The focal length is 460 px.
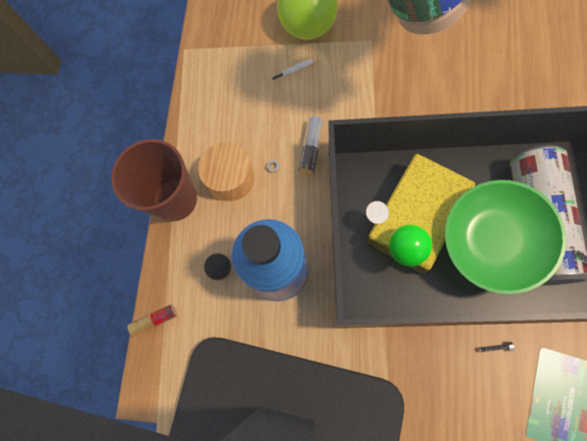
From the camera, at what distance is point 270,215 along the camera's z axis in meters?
0.521

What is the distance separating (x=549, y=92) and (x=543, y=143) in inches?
2.64

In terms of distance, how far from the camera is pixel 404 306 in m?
0.481

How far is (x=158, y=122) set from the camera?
150.8 cm

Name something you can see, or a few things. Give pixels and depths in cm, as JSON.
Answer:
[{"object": "cup", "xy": [154, 180], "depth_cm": 52.0}, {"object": "battery", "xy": [152, 320], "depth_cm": 48.5}, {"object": "coin", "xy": [377, 212], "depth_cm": 46.7}, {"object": "ball", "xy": [410, 245], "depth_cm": 42.0}]

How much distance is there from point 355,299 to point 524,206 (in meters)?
0.190

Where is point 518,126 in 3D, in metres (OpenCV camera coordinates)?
(0.230, -0.096, 0.475)

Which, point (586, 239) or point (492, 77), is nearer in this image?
point (586, 239)

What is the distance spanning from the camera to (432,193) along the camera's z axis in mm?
471

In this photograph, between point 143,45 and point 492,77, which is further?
point 143,45

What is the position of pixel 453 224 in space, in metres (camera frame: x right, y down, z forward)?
(0.155, 0.004, 0.449)

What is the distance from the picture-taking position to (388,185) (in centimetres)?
51.7

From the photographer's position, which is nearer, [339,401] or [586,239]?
[339,401]

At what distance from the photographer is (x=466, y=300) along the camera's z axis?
0.478 m

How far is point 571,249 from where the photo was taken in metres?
0.432

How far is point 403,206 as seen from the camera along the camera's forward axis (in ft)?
1.543

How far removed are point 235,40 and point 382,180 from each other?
0.855 ft

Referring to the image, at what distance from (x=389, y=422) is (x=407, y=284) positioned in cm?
13.6
